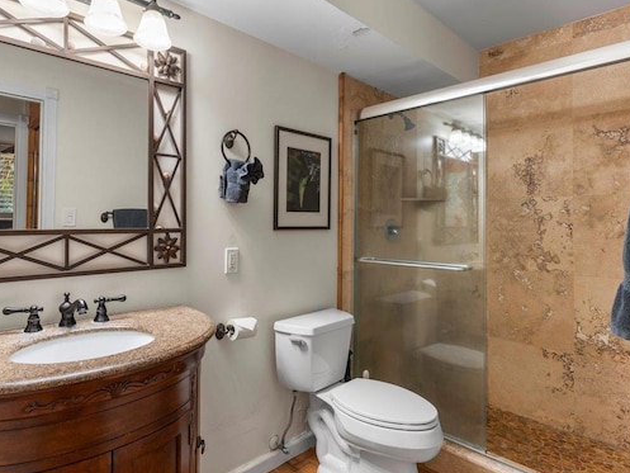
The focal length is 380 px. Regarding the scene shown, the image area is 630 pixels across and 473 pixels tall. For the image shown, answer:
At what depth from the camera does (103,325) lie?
1269mm

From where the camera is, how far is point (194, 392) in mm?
1237

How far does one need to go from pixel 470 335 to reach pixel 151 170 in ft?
5.87

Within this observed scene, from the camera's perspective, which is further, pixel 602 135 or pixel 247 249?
pixel 602 135

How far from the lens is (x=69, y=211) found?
1296mm

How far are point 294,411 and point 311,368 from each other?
16.2 inches

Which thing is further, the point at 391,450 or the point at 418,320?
the point at 418,320

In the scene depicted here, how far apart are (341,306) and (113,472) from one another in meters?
1.64

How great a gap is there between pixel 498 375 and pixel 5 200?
282 cm

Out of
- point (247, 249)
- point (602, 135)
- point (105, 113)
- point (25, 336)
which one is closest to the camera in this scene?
point (25, 336)

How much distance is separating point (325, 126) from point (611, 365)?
6.74ft

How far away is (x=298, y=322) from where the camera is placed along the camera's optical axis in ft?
6.54

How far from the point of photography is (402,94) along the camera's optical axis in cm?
273

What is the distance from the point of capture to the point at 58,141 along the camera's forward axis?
4.17 feet

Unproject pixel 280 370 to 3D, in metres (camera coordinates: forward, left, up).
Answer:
(2.01, 0.19, -0.70)

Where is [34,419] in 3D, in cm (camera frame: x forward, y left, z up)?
(84, 65, -42)

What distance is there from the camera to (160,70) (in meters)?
1.52

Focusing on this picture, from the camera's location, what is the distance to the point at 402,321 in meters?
2.39

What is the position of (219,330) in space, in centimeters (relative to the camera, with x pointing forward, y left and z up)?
(176, 45, -44)

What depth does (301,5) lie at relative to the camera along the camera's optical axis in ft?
5.22

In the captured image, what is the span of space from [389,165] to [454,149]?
0.40 meters

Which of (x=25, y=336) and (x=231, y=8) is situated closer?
(x=25, y=336)

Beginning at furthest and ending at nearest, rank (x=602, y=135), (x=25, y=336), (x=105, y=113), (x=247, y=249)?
(x=602, y=135), (x=247, y=249), (x=105, y=113), (x=25, y=336)
